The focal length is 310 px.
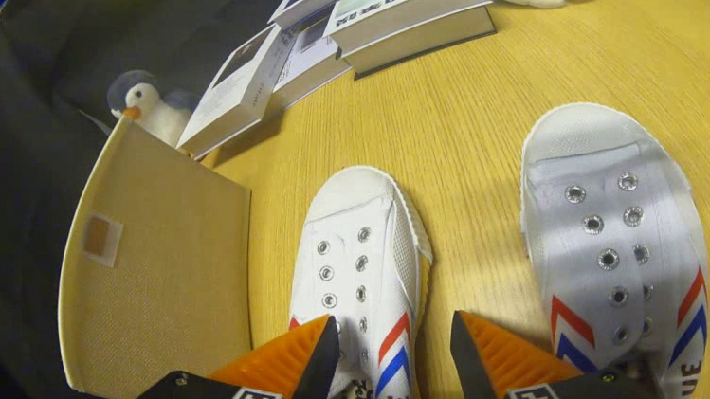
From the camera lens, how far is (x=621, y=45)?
0.15 meters

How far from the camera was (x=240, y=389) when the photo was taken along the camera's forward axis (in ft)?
0.23

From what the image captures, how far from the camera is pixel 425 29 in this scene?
25.0 cm

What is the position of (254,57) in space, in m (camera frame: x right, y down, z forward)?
(-0.154, -0.236, 0.397)

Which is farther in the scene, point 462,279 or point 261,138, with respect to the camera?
point 261,138

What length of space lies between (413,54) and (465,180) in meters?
0.18

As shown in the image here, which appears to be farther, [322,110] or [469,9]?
[322,110]

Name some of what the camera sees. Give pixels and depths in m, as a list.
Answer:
- counter [632, 63]: 0.142 m

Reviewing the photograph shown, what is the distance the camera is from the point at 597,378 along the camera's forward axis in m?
0.05

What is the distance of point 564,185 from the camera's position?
0.381 ft

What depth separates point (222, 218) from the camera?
11.35 inches

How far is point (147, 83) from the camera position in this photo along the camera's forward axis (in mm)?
393

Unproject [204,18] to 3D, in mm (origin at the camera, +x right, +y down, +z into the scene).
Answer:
(-386, -494, 566)

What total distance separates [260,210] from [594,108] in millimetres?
307

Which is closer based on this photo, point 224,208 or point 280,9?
point 224,208

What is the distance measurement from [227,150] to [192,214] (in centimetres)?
22.0

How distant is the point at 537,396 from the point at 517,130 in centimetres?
18.5

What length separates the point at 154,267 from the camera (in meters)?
0.20
